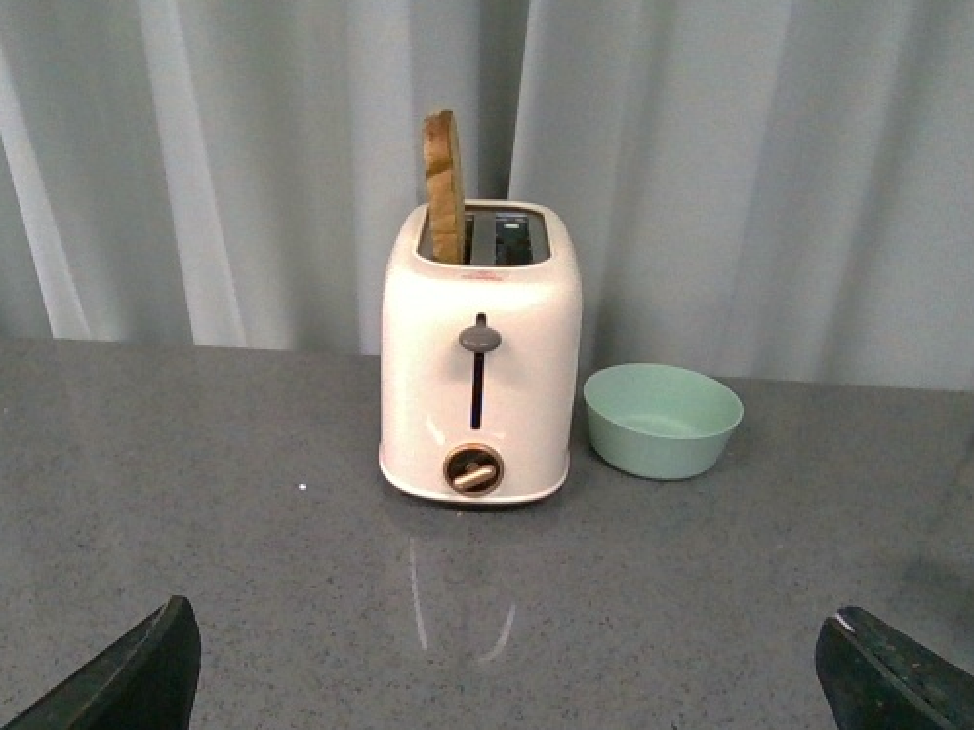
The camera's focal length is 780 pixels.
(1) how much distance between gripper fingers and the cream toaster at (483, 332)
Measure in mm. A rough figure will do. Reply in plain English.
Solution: I'd put it at 364 millimetres.
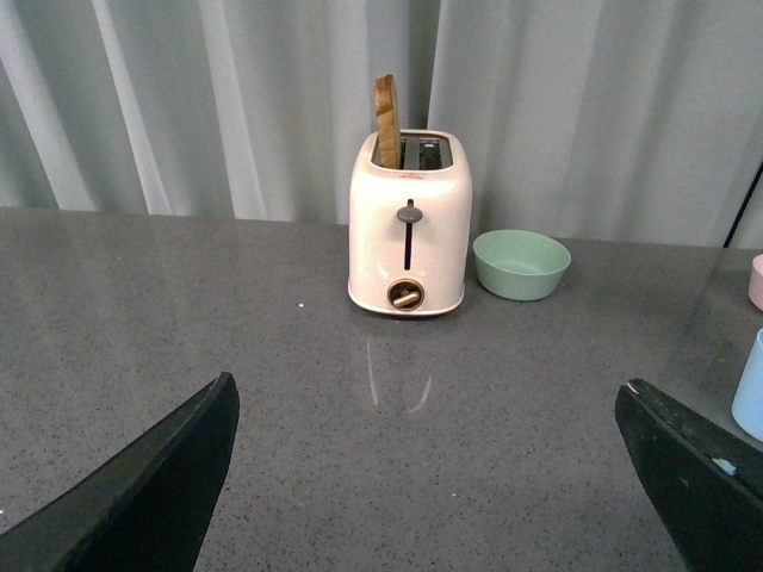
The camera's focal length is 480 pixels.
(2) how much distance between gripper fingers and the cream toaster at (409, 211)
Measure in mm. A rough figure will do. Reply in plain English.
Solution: I'd put it at 360 millimetres.
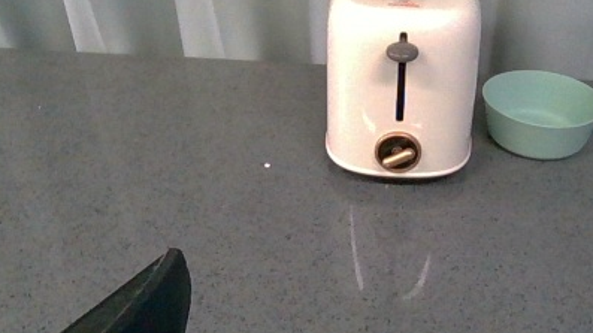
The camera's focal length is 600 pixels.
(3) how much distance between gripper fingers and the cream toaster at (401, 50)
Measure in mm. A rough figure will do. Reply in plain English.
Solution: I'd put it at 357 millimetres.
